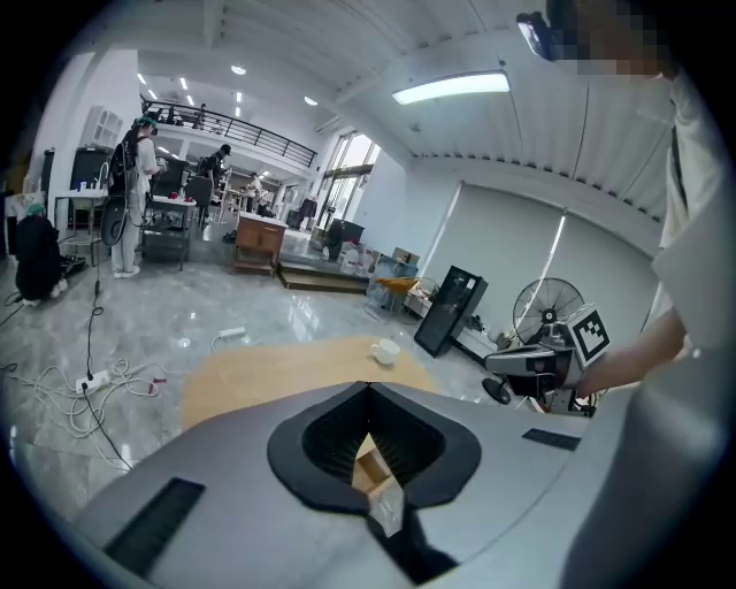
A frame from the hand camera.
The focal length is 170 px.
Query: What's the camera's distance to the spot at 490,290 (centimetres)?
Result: 253.2
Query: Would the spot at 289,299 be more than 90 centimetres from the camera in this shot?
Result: yes
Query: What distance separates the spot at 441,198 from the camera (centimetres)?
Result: 307.4
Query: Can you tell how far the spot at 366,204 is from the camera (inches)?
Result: 180.6
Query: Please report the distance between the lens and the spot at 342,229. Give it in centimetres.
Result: 381.2
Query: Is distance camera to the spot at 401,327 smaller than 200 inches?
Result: yes
